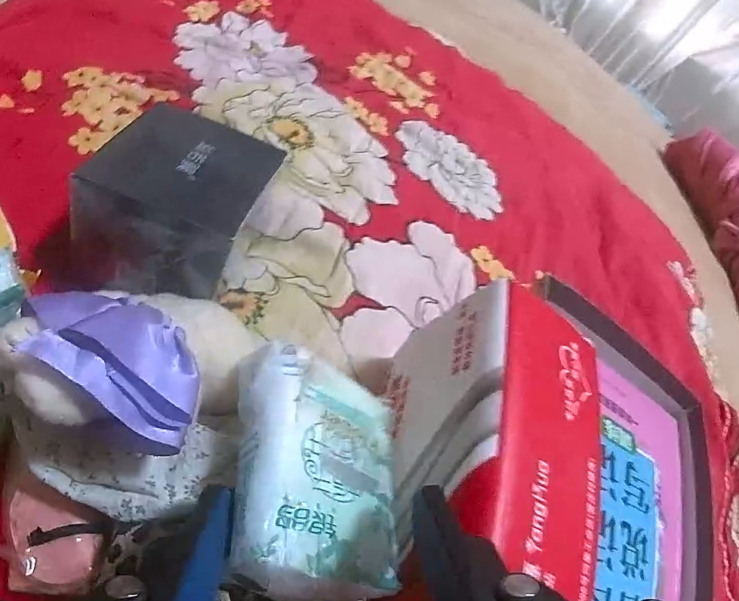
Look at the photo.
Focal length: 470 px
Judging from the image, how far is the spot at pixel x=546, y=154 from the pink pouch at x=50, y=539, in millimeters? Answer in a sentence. The spot at pixel x=546, y=154 and the pink pouch at x=50, y=539 sit about 562 mm from each other.
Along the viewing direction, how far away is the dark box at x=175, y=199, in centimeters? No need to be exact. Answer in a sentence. From the lens, the dark box at x=175, y=199 is about 17 cm away.
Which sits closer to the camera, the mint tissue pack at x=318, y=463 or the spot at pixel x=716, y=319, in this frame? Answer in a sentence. Checking the mint tissue pack at x=318, y=463 against the spot at pixel x=716, y=319, the one with less depth is the mint tissue pack at x=318, y=463.
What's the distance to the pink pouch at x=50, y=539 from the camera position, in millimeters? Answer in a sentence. Seen from the camera, the pink pouch at x=50, y=539 lies at a depth of 107 mm.
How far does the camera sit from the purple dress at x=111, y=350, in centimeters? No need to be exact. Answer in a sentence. The camera is separated from the purple dress at x=111, y=350 by 10 cm.
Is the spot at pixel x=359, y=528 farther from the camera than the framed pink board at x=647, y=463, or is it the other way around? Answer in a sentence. Between the spot at pixel x=359, y=528 and the framed pink board at x=647, y=463, the object deeper in the scene is the framed pink board at x=647, y=463.
